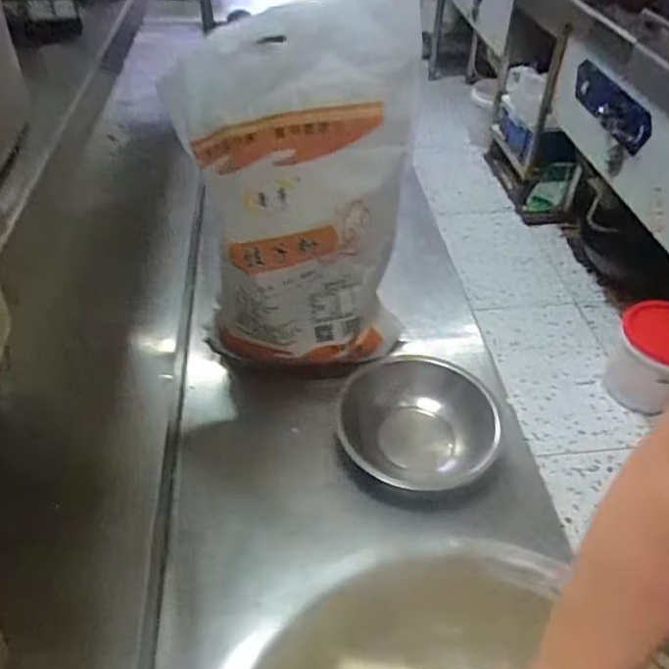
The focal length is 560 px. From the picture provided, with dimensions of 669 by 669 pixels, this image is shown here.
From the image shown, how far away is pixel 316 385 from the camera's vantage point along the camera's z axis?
73.2cm

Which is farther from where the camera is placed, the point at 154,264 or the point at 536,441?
the point at 536,441

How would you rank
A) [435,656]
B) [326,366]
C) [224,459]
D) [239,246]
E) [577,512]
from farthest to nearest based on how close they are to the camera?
[577,512]
[326,366]
[224,459]
[239,246]
[435,656]

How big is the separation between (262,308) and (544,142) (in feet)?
6.35

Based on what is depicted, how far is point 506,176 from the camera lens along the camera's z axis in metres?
2.62

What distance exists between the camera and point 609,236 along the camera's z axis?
6.056 feet

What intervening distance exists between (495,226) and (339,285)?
185.3 centimetres

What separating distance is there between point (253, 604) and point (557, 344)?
157.6cm

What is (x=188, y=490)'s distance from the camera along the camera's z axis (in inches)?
24.31

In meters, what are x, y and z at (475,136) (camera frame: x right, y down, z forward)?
(0.678, -0.950, 2.731)

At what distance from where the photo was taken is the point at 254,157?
0.58 m

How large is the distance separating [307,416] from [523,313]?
4.840ft

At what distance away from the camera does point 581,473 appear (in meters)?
1.49

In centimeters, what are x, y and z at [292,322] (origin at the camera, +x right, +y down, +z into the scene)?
(-5.0, -1.3, 65.9)

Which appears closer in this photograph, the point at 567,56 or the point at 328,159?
the point at 328,159

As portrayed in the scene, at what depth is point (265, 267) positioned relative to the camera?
0.60 metres

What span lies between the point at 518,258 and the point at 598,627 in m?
2.03

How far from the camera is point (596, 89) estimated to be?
1.75 m

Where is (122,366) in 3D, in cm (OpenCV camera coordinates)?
(-32.1, 4.9, 84.7)

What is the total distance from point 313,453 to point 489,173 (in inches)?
94.32

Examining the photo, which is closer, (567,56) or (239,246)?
(239,246)

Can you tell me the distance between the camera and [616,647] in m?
0.31

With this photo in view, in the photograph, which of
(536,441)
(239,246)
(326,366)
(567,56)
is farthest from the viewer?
(567,56)
